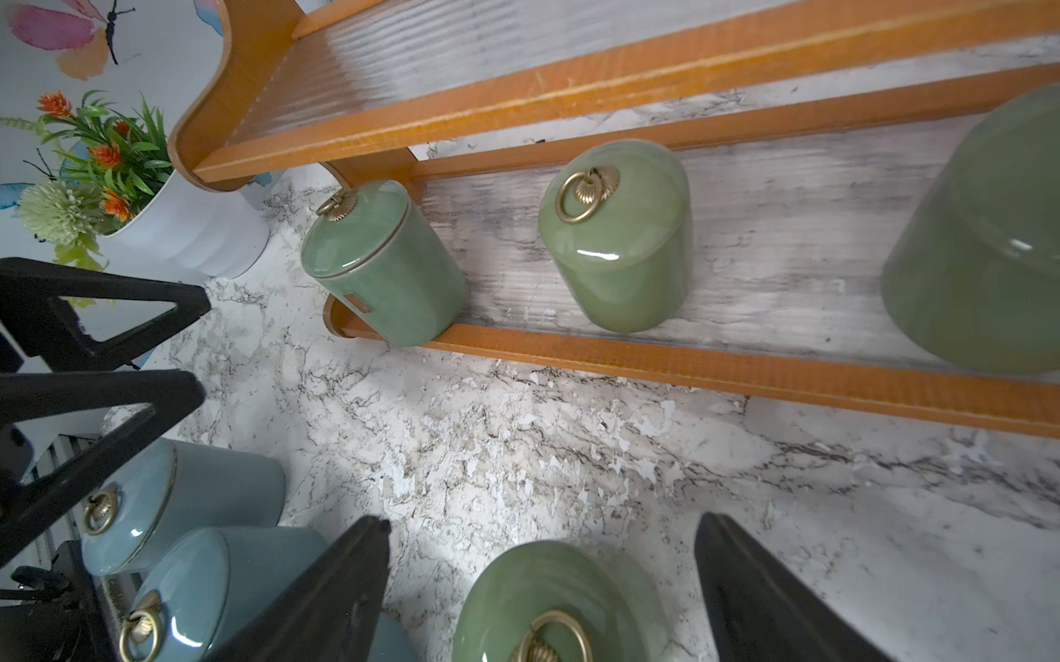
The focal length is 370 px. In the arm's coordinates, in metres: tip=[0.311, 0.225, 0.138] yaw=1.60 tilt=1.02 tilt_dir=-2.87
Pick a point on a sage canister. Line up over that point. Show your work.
Sage canister: at (551, 597)
Spot straight below the gripper: (621, 545)
Offset right in the image ≈ -0.008 m
Offset up in the image ≈ -0.014 m
Image right, in the arm's axes = (cos(yaw), sin(yaw)) = (cos(1.60), sin(1.60)) = (-0.029, 1.000)
Image up, in the arm's axes = (-sin(yaw), cos(yaw)) = (-1.000, -0.029)
Move = offset right × image right + offset up × image up = -0.008 × (-0.029, 1.000) + (-0.014) × (-1.000, -0.029) = (0.014, -0.008) m
New position = tip + move = (0.311, 0.225) + (0.014, -0.008) = (0.325, 0.217) m
Length of the move = √(0.014² + (-0.008)²) = 0.016 m
Lined up before moving (within 0.02 m)? 0.016 < 0.02, so yes
